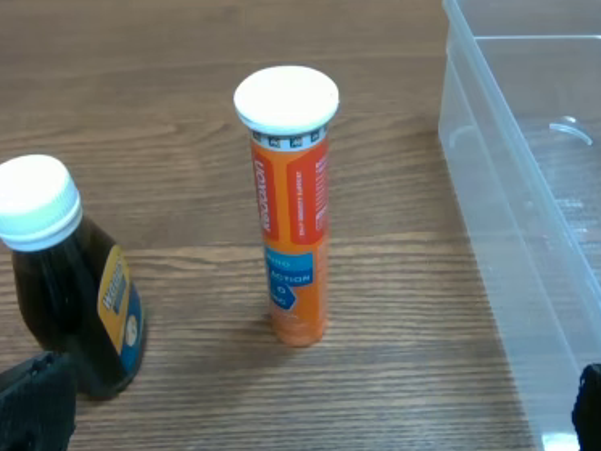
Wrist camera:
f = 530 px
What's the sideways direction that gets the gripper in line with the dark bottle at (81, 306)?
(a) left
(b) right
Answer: (a) left
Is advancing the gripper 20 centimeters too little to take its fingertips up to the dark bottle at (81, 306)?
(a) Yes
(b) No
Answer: (b) No
